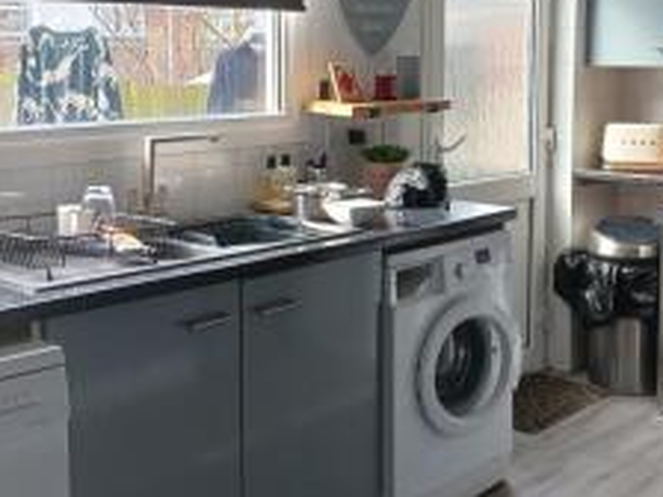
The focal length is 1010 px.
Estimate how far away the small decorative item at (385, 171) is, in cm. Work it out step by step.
Opposite edges: (381, 143), (381, 197)
Physical span ≈ 17.5 cm
Span in pixels = 197 − 143 = 54 px
Depth = focal length × physical span ÷ span in pixels = 1010 × 17.5 ÷ 54 = 327.3 cm
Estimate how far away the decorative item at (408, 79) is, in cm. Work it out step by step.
Opposite edges: (408, 54), (408, 99)
Physical span ≈ 16.2 cm
Span in pixels = 99 − 54 = 45 px
Depth = focal length × physical span ÷ span in pixels = 1010 × 16.2 ÷ 45 = 363.6 cm
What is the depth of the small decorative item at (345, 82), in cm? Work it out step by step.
Opposite edges: (345, 63), (345, 103)
Physical span ≈ 12.6 cm
Span in pixels = 103 − 63 = 40 px
Depth = focal length × physical span ÷ span in pixels = 1010 × 12.6 ÷ 40 = 318.1 cm
